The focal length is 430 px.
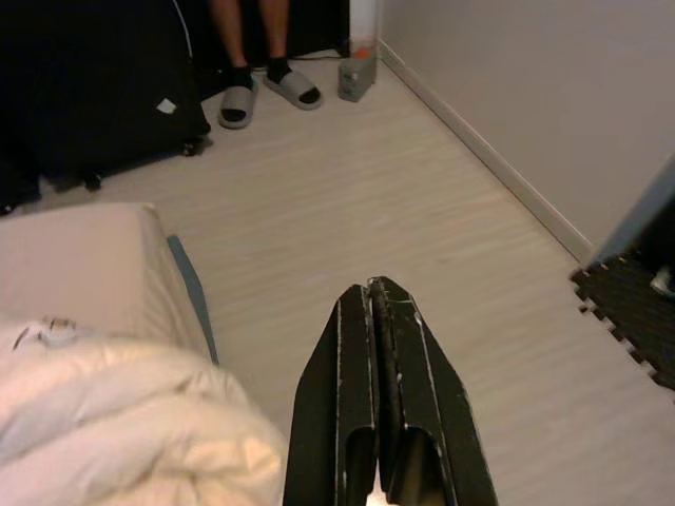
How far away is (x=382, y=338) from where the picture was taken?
0.274ft

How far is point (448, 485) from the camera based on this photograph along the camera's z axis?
63mm

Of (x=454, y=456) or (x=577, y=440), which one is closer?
(x=454, y=456)

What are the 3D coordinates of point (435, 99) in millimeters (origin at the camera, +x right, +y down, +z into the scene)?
(307, -507, 1416)

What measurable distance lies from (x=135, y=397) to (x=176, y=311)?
243 mm

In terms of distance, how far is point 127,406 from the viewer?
0.386m

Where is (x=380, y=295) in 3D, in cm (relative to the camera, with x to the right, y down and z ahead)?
(0.8, 0.9, 9.4)

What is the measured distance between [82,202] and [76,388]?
3.371 feet

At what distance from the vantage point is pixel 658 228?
0.966m

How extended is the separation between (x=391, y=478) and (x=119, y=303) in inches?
23.07

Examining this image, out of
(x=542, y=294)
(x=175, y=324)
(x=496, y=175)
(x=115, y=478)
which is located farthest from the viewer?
(x=496, y=175)

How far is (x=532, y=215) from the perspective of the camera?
116.8cm

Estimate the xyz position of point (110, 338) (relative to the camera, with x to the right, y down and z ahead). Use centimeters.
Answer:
(-22.3, 8.2, 41.5)

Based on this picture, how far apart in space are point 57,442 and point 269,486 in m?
0.180

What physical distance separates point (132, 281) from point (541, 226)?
3.255 ft

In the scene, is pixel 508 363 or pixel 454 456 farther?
pixel 508 363

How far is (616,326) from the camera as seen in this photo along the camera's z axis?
0.953 m

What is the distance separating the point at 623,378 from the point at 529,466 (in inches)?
11.19

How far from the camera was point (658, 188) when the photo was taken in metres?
0.851

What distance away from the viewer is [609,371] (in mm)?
907

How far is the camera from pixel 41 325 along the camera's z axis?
0.418 metres

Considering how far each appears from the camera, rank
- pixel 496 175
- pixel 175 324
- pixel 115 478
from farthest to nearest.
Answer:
pixel 496 175 > pixel 175 324 > pixel 115 478

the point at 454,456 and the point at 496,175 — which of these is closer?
the point at 454,456
